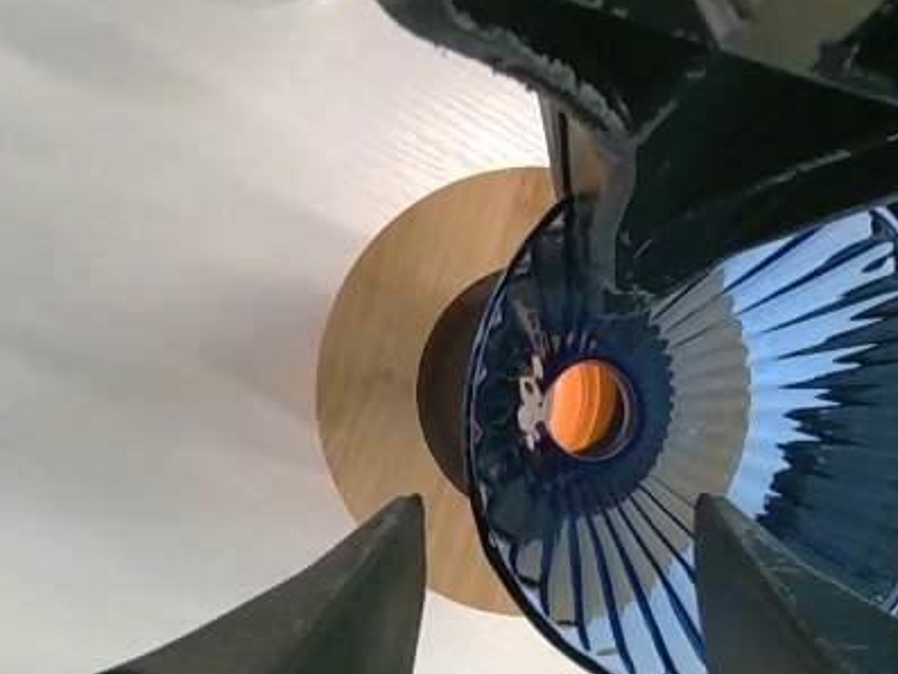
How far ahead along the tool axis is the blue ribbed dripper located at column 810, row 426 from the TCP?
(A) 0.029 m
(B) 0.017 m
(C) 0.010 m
A
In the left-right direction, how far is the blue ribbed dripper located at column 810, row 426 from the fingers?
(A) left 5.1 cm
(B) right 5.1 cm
B
